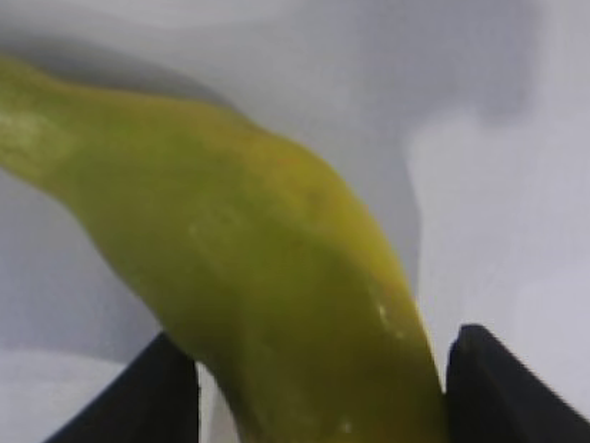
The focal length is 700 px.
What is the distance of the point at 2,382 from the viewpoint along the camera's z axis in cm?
12.7

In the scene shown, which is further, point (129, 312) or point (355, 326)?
point (129, 312)

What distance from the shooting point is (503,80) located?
12.4cm

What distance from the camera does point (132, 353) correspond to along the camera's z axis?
13.0cm

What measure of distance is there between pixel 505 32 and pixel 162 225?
69 millimetres

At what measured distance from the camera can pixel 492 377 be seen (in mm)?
97

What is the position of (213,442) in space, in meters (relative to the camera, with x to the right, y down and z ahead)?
(-0.016, 0.043, 0.141)

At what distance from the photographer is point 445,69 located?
0.397 feet

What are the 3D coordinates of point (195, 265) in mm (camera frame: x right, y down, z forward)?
(-13, 6, 95)

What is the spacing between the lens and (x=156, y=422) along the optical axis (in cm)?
9.2

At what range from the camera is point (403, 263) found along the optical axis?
134mm

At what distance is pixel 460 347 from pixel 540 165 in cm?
4.4

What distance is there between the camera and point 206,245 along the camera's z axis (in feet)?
0.310

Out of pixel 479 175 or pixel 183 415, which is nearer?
pixel 183 415

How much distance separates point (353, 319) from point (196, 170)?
3.0 cm

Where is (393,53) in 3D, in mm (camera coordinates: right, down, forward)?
(17, -29, 118)

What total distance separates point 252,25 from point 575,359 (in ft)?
0.330

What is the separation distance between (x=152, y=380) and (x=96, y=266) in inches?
1.25

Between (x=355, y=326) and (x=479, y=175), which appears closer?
(x=355, y=326)

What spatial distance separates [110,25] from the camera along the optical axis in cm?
10.8

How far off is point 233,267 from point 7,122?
0.036 meters
